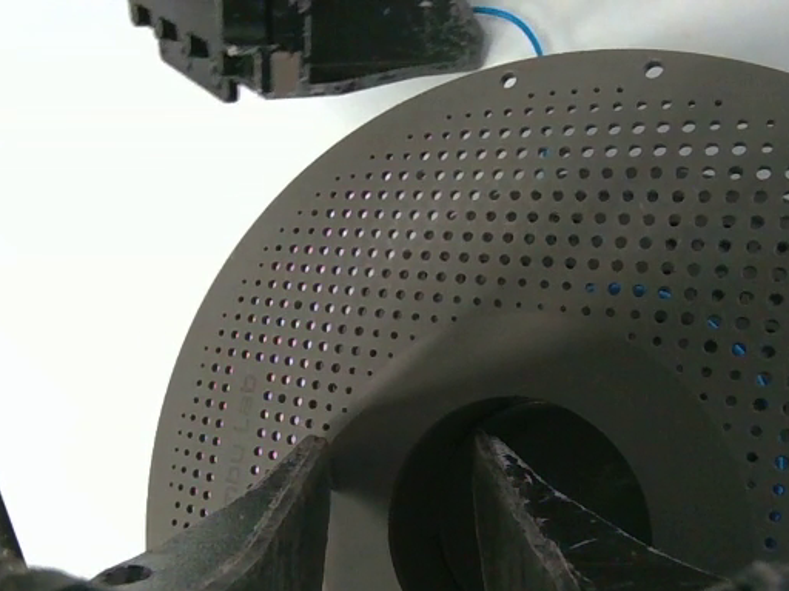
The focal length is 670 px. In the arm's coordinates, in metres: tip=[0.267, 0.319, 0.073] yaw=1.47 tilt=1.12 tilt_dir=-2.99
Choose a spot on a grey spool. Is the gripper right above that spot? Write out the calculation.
Grey spool: pixel (641, 234)
Where the gripper would land: (402, 448)
Offset right in the picture ~ 0.055 m
Offset up in the picture ~ 0.039 m
Picture right, in the arm's axes = (cos(yaw), sin(yaw)) = (cos(1.47), sin(1.47)) = (0.101, 0.995)
Picture up, in the arm's axes = (-sin(yaw), cos(yaw)) = (-0.995, 0.101)
Move = offset right * picture right + offset up * picture up = 0.055 * (0.101, 0.995) + 0.039 * (-0.995, 0.101) = (-0.033, 0.059) m
New position = tip + move = (0.267, 0.319) + (-0.033, 0.059) = (0.234, 0.378) m
Length of the move = sqrt((-0.033)**2 + 0.059**2) = 0.068 m
Lined up (within 0.02 m)? 0.068 >= 0.02, so no
